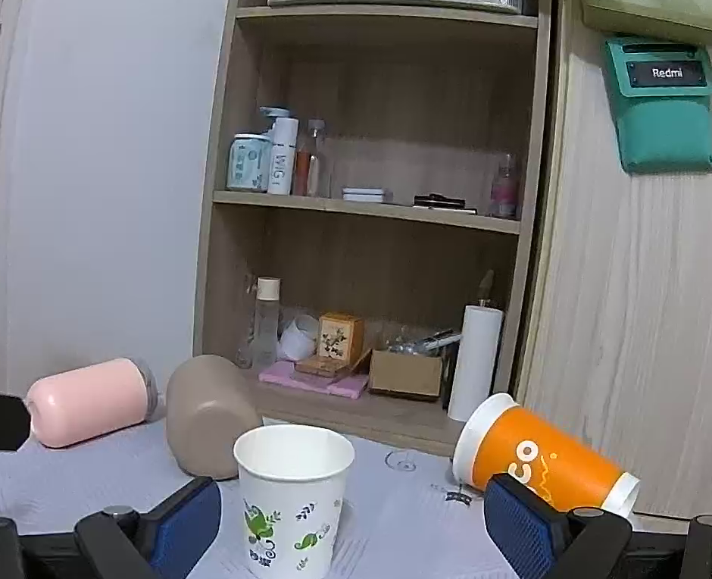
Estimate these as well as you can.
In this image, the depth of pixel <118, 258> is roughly 1.299 m.
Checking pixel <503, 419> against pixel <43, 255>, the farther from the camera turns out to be pixel <43, 255>.
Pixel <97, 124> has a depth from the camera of 1.276 m.
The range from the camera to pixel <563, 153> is 0.676 m.
